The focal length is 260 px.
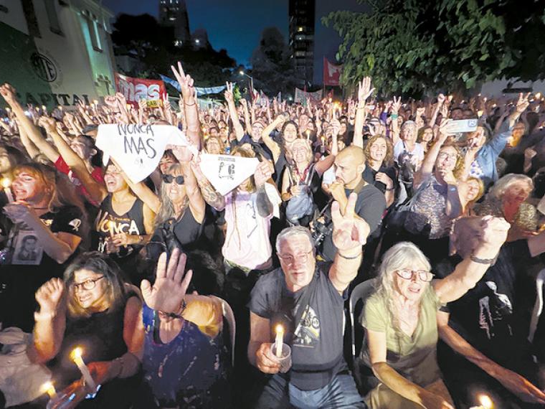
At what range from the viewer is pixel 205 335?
2.13 metres

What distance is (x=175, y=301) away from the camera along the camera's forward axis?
2.10m

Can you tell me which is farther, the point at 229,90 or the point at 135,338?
the point at 229,90

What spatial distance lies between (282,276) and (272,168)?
930mm

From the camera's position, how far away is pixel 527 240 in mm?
2178

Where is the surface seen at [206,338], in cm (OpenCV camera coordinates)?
(-55, 110, 212)

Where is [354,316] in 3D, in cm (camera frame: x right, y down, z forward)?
(64, 88, 207)

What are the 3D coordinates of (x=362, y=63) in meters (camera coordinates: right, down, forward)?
(1.91, -3.02, 5.67)

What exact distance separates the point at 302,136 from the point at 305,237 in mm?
2647

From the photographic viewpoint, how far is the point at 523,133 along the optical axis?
4102 millimetres

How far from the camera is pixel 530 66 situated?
3908mm

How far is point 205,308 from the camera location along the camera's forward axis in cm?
216

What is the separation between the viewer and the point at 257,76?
17.4 ft

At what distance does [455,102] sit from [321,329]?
6.34 m

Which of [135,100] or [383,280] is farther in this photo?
[135,100]

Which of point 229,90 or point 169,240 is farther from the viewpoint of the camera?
point 229,90

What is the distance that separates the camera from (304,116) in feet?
19.0

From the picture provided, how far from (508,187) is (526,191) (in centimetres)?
13

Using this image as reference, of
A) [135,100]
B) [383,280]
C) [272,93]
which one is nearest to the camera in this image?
[383,280]

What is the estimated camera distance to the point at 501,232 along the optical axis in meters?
1.90

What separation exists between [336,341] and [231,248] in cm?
113

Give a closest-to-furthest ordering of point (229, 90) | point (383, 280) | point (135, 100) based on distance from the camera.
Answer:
point (383, 280)
point (229, 90)
point (135, 100)

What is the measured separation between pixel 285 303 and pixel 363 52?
19.3 ft
